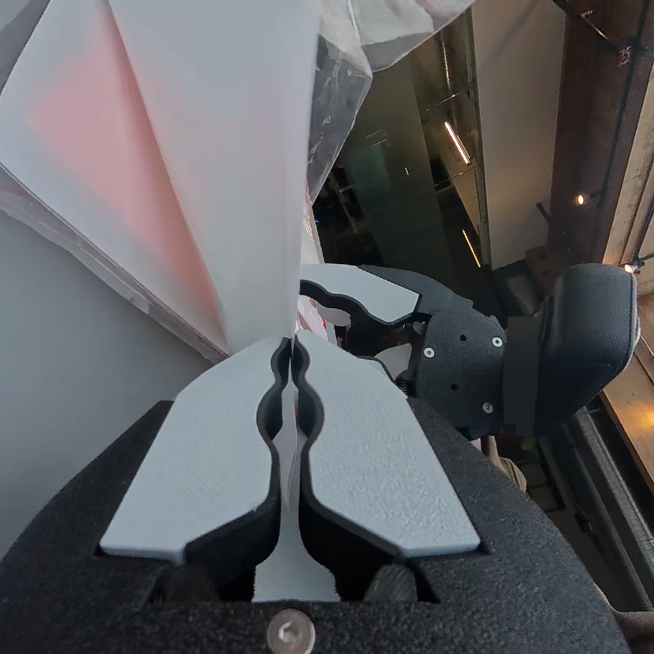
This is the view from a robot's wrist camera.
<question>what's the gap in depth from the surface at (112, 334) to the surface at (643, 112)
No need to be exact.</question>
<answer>around 325 centimeters</answer>
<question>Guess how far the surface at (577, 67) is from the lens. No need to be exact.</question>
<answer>around 431 centimeters</answer>
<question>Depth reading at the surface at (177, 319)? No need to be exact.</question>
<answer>around 19 centimeters</answer>
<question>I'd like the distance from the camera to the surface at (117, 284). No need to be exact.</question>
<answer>around 17 centimeters</answer>
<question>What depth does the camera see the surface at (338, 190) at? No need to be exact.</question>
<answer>around 517 centimeters</answer>
